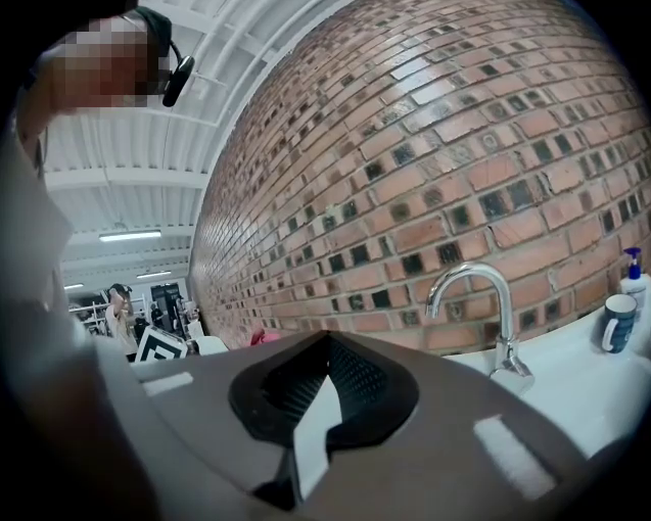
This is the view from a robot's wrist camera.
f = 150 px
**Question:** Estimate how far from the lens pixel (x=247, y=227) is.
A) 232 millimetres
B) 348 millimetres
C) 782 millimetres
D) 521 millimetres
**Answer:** C) 782 millimetres

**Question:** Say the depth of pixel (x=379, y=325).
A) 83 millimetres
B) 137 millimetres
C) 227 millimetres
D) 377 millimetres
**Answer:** D) 377 millimetres

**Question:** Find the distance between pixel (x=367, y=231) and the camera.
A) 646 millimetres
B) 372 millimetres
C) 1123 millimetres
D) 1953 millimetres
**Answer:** B) 372 millimetres

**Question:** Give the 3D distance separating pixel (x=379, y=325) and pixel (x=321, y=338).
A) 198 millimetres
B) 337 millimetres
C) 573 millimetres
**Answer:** B) 337 millimetres

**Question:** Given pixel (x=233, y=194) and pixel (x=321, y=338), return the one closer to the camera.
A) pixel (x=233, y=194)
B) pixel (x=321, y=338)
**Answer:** B) pixel (x=321, y=338)

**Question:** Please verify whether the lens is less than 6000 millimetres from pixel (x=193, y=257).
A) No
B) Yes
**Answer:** B) Yes

